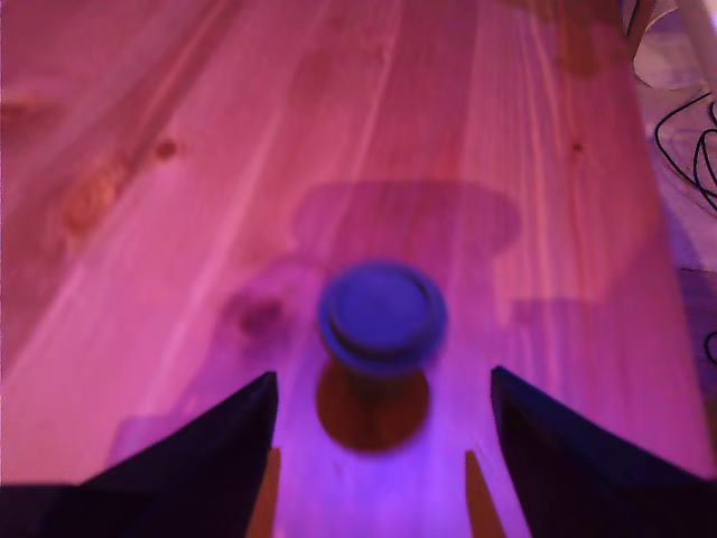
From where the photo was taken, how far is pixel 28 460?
0.149 metres

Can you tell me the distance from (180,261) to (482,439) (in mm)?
125

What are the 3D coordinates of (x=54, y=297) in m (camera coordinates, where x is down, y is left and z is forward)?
(0.009, 0.110, 0.182)

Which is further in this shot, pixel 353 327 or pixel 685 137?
pixel 685 137

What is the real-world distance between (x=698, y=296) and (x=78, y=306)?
4.065ft

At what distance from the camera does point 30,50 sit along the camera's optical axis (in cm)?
27.1

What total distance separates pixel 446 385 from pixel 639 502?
0.330 feet

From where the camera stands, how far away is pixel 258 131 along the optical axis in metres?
0.238

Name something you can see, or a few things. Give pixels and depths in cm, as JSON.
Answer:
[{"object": "tabletop", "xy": [169, 168], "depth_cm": 22.2}, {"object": "capsule", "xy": [382, 316], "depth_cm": 13.5}]

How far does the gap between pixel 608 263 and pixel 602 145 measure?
0.072 m

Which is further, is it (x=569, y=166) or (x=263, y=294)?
(x=569, y=166)

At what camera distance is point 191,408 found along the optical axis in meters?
0.160

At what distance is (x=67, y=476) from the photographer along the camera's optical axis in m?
0.147

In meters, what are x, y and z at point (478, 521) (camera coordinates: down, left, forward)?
(0.070, -0.033, 0.143)

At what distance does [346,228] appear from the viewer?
8.07 inches

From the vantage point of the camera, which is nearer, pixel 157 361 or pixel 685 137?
pixel 157 361

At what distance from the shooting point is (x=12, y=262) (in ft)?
0.625

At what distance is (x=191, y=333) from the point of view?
0.175 meters
